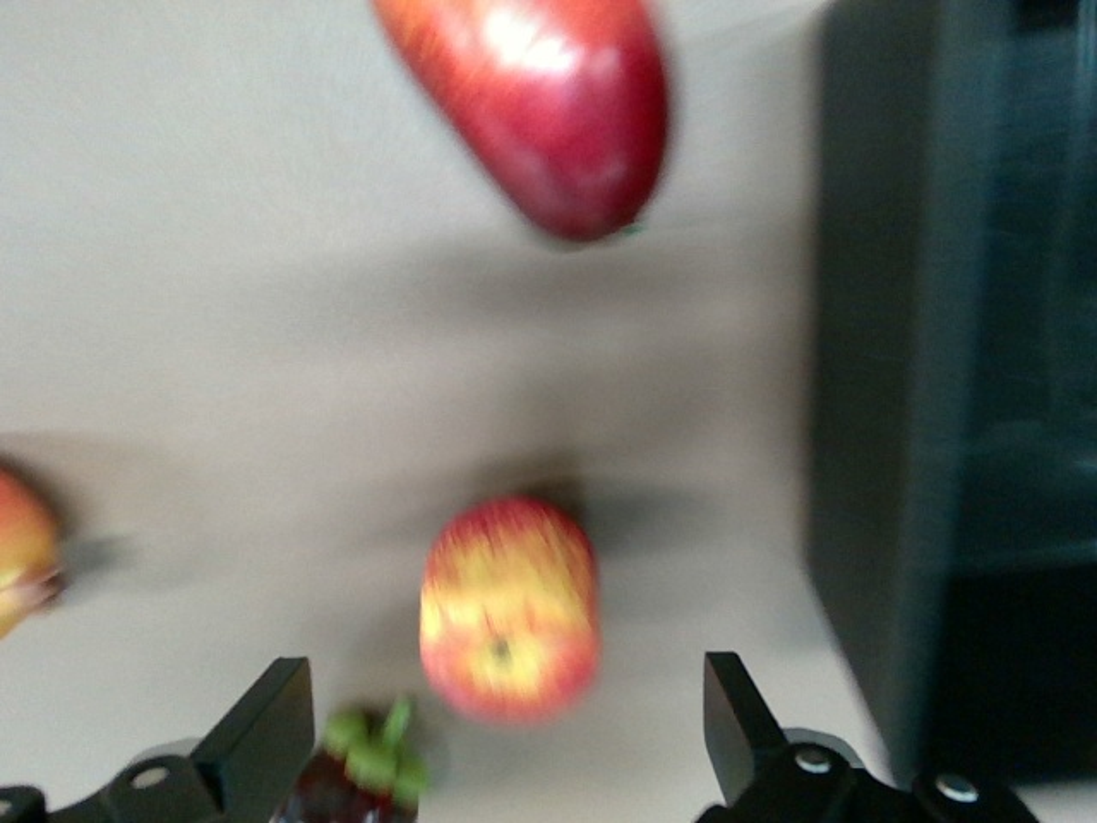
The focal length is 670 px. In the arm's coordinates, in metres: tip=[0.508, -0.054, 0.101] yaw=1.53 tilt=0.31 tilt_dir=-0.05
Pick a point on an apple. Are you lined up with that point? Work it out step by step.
Apple: at (508, 604)
Going straight down, the gripper lands at: (527, 466)
Error right in the picture ≈ -0.004 m
Error up in the picture ≈ -0.017 m
Picture right, in the arm's axes = (cos(yaw), sin(yaw)) = (cos(1.53), sin(1.53)) = (0.041, 0.999)
Picture up, in the arm's axes = (-sin(yaw), cos(yaw)) = (-0.999, 0.041)
Move = error right * picture right + error up * picture up = -0.004 * (0.041, 0.999) + (-0.017) * (-0.999, 0.041) = (0.017, -0.005) m
Goal = tip + move = (0.508, -0.054) + (0.017, -0.005) = (0.525, -0.059) m
Distance to move = sqrt(0.017^2 + (-0.005)^2) = 0.018 m
Lined up (within 0.02 m)? 0.018 < 0.02, so yes
